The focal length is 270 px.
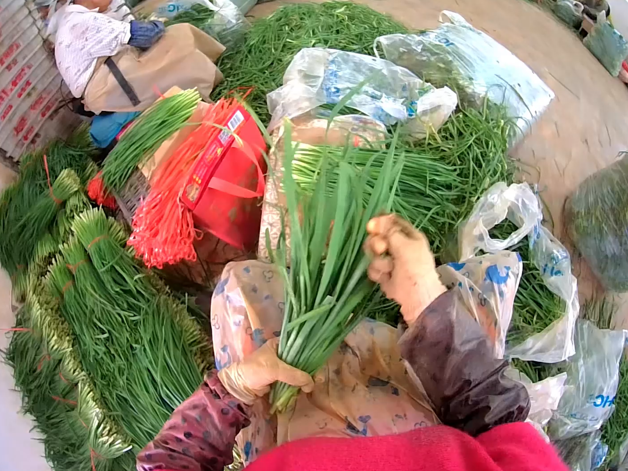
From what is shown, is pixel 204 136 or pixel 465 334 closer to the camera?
pixel 465 334

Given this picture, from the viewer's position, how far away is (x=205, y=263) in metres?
0.96

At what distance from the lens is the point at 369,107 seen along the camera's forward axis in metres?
0.74

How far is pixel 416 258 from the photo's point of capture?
0.31 meters

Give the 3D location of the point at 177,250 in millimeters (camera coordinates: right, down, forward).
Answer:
(-284, 32, 519)

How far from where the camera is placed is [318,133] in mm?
734

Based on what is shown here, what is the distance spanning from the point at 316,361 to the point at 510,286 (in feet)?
1.29

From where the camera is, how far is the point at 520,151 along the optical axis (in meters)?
1.00

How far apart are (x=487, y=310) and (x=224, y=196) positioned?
628mm

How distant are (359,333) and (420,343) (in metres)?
0.18

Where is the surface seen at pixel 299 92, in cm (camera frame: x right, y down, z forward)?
(-4.4, -42.5, 73.5)

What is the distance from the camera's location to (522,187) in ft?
2.10

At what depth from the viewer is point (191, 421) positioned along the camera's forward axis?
27.8cm

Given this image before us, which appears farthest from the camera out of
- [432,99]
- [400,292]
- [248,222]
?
[248,222]

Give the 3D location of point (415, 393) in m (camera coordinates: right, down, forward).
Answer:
(0.142, 0.224, 0.320)

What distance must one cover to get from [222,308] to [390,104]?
0.75 meters

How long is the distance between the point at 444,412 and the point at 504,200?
532mm

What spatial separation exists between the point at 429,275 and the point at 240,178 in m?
0.56

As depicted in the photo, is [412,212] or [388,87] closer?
[412,212]

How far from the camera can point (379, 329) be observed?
1.697ft

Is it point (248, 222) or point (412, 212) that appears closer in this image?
point (412, 212)

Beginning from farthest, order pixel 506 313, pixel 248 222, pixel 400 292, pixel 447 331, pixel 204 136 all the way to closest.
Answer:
pixel 248 222 → pixel 204 136 → pixel 506 313 → pixel 400 292 → pixel 447 331

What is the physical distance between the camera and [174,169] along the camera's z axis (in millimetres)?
564
